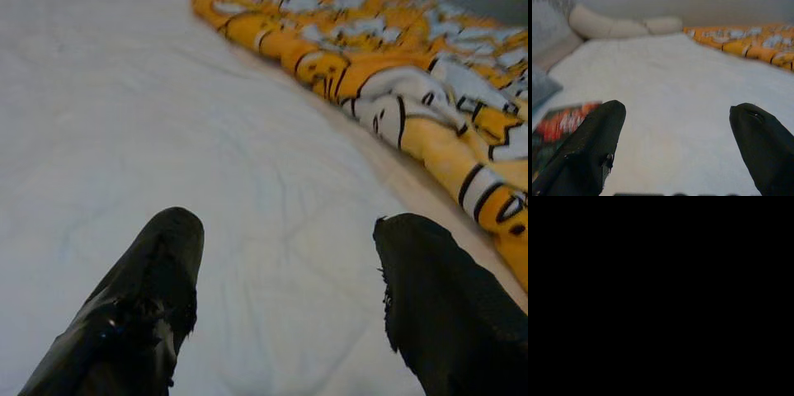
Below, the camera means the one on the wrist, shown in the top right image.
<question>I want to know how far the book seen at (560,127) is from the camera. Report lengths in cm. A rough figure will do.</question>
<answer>36 cm.</answer>
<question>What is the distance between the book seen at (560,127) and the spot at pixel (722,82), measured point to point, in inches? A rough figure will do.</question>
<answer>19 in.</answer>
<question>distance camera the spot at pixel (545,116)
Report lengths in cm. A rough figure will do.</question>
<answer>40 cm.</answer>
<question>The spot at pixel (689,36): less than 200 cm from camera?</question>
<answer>Yes.</answer>
